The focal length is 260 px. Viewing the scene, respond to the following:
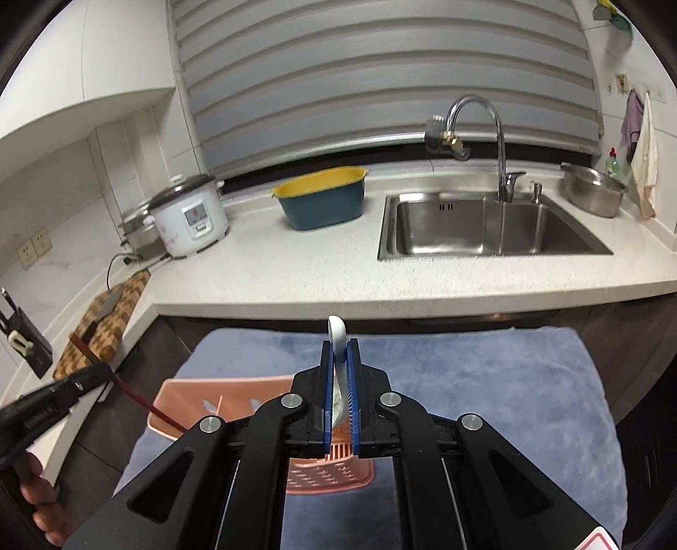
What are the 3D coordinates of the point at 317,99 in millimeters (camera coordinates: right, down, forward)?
(-77, -645, 750)

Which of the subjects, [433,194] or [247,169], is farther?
[247,169]

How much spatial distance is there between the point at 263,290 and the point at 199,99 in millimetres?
943

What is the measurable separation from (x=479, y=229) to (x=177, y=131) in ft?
4.179

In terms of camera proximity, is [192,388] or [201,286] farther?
[201,286]

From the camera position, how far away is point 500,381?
28.2 cm

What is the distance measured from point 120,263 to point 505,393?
1.394 m

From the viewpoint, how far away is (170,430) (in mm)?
187

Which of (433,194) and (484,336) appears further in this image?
(433,194)

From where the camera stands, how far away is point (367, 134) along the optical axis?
805 millimetres

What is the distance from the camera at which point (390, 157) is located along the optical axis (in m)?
0.875

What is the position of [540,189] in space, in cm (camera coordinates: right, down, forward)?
(64.9, -30.6, 62.4)

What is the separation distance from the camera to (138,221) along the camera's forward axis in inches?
28.71

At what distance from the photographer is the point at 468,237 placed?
0.804 meters

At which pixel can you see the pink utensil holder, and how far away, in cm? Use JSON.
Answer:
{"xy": [237, 402], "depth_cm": 21.7}

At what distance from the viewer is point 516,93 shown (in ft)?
1.873

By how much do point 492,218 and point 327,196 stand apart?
54.0 centimetres

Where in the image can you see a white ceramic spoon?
(337,334)

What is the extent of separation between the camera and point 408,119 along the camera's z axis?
0.743 m
